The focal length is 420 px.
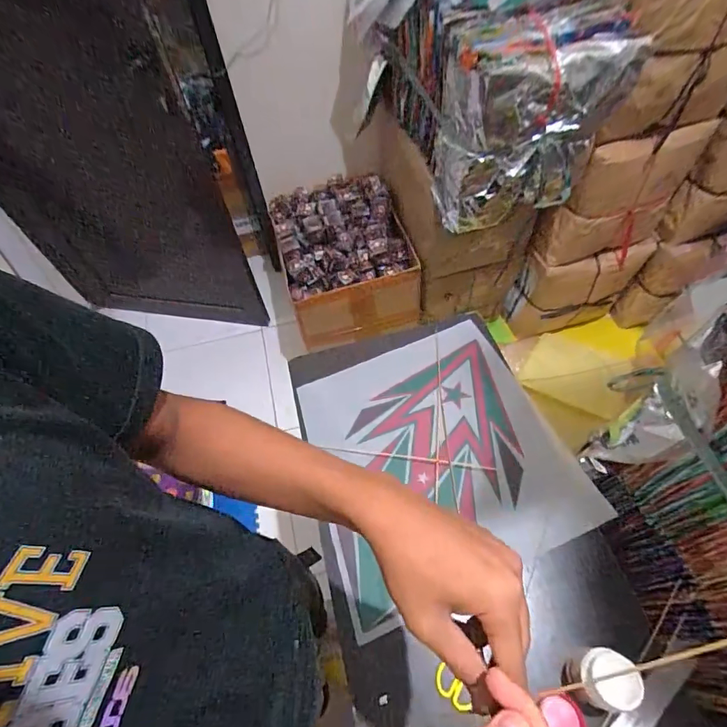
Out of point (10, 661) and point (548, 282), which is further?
point (548, 282)

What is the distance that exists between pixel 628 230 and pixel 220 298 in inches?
61.92

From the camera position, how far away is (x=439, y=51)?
94.9 centimetres

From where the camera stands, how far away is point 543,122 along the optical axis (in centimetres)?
90.6

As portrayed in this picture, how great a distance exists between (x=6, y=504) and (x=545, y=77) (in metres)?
1.035

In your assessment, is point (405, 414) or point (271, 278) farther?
point (271, 278)

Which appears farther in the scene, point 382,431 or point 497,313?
point 497,313

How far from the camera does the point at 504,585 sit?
9.87 inches

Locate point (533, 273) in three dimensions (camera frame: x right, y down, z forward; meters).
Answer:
(0.594, -0.316, 1.472)

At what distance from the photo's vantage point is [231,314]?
188.5 centimetres

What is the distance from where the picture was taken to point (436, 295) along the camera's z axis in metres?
1.505

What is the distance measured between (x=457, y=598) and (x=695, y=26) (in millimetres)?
1242

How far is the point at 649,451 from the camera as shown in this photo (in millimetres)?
607

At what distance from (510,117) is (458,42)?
19.0 centimetres

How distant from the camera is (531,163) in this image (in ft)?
3.228

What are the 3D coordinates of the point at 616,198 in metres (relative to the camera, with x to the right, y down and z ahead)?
(0.744, -0.485, 1.237)

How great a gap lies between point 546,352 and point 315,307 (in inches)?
37.83

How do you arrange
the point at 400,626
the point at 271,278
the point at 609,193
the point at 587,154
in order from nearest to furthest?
the point at 400,626 < the point at 587,154 < the point at 609,193 < the point at 271,278

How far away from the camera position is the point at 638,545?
0.685 metres

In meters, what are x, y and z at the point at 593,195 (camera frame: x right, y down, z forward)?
(0.667, -0.489, 1.221)

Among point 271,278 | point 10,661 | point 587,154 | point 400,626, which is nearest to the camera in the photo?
point 10,661

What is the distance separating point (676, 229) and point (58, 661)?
180.1 centimetres

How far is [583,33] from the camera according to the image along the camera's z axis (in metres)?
0.861
